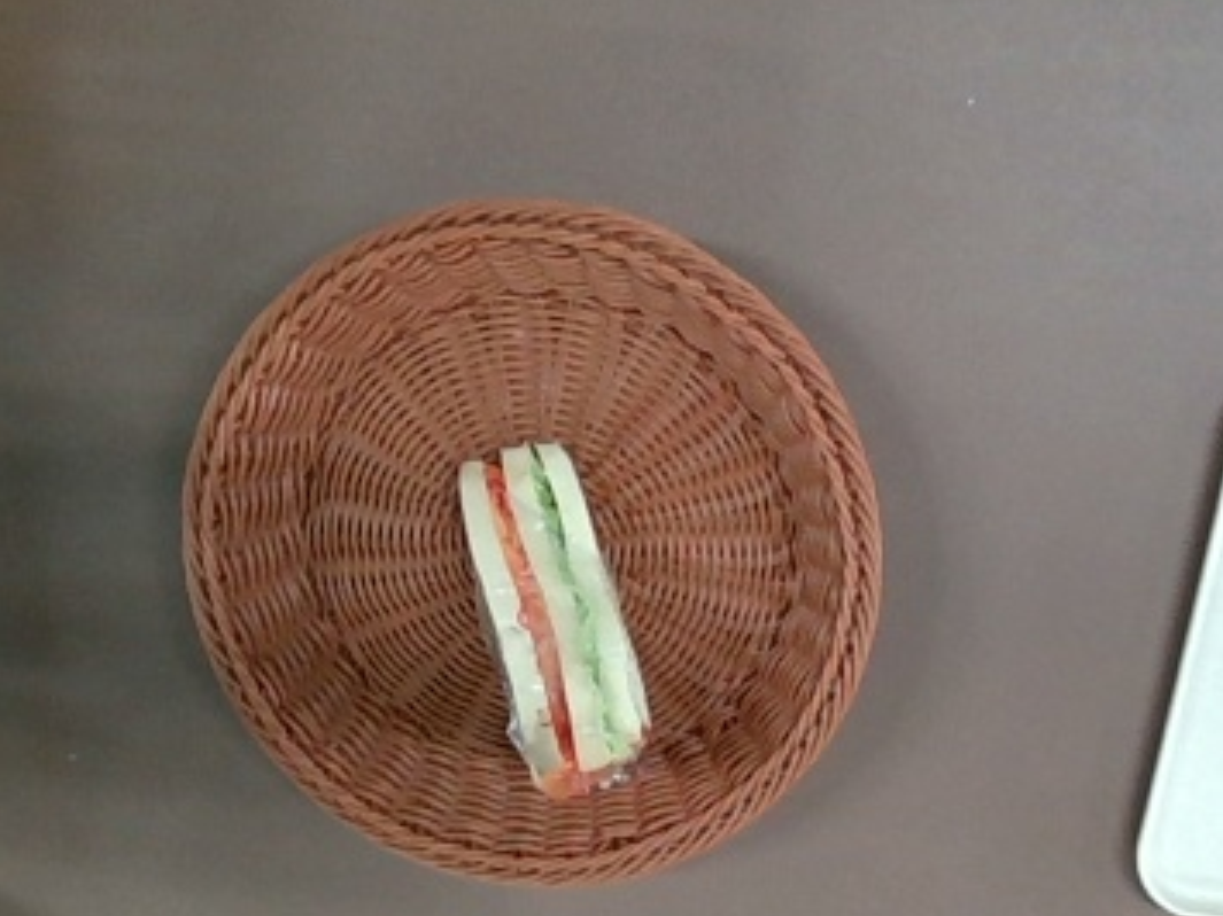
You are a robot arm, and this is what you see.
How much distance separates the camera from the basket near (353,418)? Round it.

59 cm

